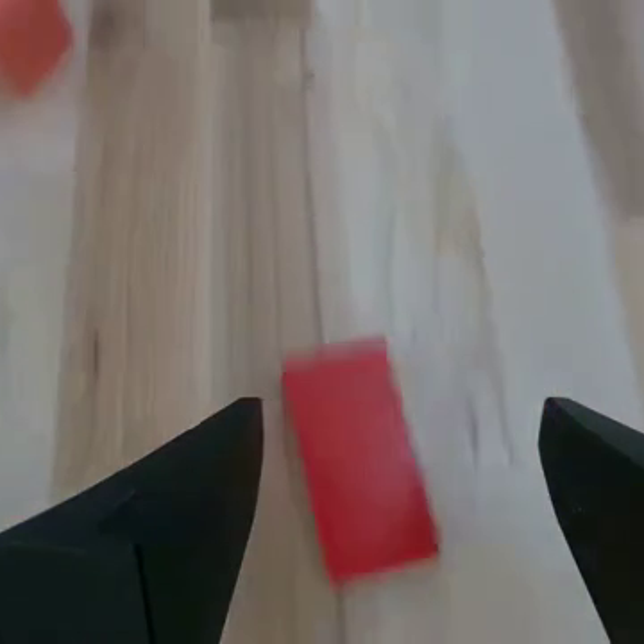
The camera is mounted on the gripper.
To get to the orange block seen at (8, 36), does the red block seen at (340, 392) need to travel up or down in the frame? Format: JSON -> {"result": "up"}
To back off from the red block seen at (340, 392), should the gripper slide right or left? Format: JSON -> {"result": "right"}
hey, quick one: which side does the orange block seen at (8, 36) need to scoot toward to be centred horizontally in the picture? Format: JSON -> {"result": "right"}
